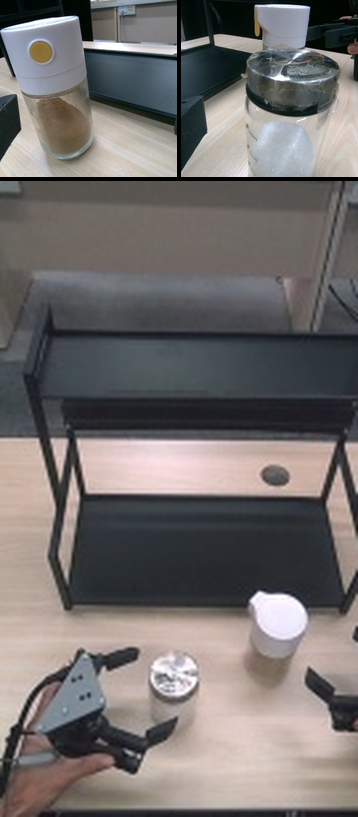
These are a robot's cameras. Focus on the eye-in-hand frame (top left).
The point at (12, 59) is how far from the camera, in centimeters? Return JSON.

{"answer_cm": 10.9}

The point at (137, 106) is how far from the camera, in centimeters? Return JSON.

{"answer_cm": 21.0}

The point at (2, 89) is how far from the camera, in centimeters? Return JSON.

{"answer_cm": 32.8}

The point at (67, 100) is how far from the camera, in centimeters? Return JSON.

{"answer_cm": 12.3}

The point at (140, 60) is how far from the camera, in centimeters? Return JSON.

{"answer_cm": 36.1}

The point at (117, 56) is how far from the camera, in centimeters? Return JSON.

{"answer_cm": 40.4}

